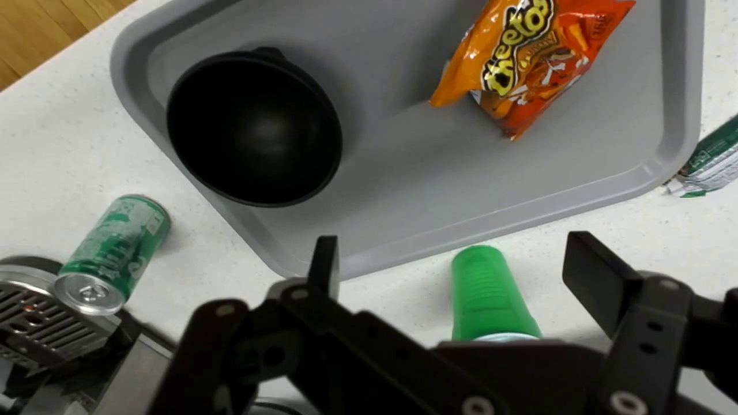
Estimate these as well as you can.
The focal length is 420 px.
Q1. Which is the more distant of the point at <572, 171> and the point at <313, 331>? Tell me briefly.
A1. Looks like the point at <572, 171>.

Q2. what is distance of the point at <279, 204> to the camera
Tell me briefly.
A2. 33.1 cm.

Q3. Distance of the point at <626, 180> from the lens? Tell me briefly.
A3. Estimated at 38.1 cm.

Q4. Not the pixel distance, the real one: how far is the point at <176, 219> from the point at <313, 331>? Tell me briefly.
A4. approx 38.9 cm

Q5. The point at <204, 42> and the point at <572, 171>: distance? Tell me briefly.
A5. About 32.9 cm, straight-line.

Q6. Judging from the image, how far is the point at <626, 180> from the point at <660, 393>? Tell me briefly.
A6. Best guess: 36.3 cm.

